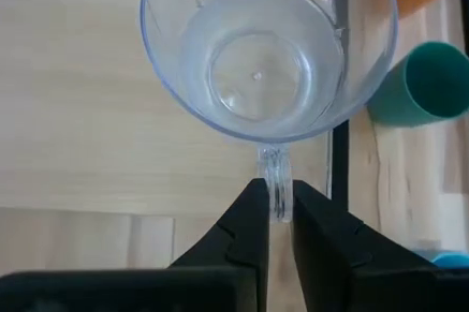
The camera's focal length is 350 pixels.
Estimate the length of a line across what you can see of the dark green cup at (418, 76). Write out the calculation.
True size ≈ 7.4 cm
Edges: (413, 49), (428, 123)
Size in the image = √((428 - 413)² + (123 - 49)²) = 76 px
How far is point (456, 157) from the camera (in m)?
0.428
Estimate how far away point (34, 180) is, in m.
0.224
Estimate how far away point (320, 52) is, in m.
0.178
